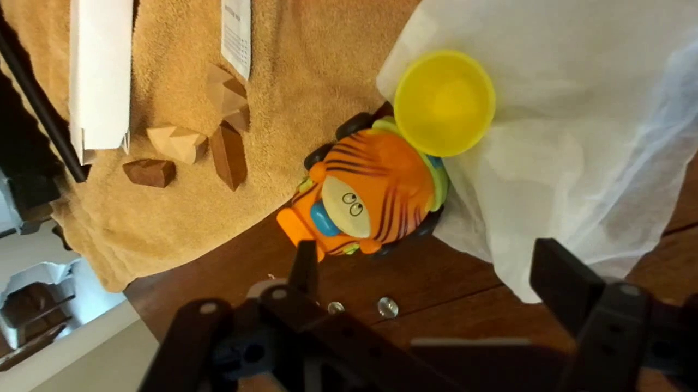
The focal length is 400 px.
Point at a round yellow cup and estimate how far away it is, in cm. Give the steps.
Location: (444, 104)
Edges: (407, 140), (481, 66)
Size in pixels = √((481 - 407)² + (140 - 66)²) = 105 px
True size ≈ 5.8 cm
Depth = focal length × true size / size in pixels = 400 × 5.8 / 105 = 22.1 cm
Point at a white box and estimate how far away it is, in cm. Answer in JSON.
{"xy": [101, 76], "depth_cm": 37.1}
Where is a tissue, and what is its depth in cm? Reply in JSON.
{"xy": [566, 136], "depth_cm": 22.4}
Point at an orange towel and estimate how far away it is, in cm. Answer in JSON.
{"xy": [306, 65], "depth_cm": 30.5}
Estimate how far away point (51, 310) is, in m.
3.098
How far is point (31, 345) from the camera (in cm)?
292.1
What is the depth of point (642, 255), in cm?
22.9
